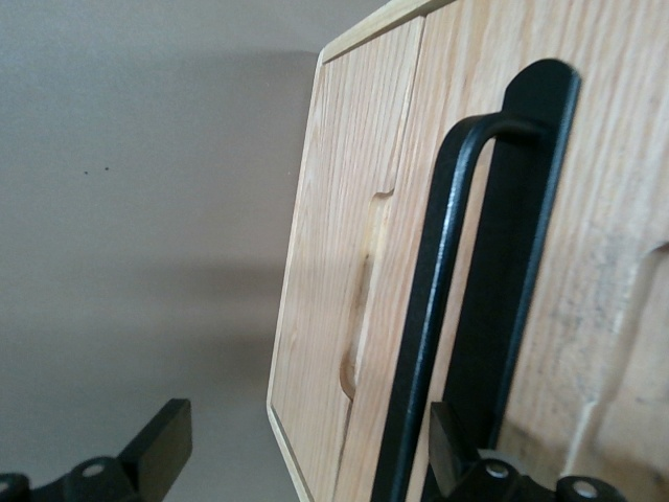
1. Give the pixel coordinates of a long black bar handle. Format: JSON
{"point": [432, 314]}
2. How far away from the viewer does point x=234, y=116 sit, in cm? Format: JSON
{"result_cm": 33}
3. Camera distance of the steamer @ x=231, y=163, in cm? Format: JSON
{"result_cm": null}
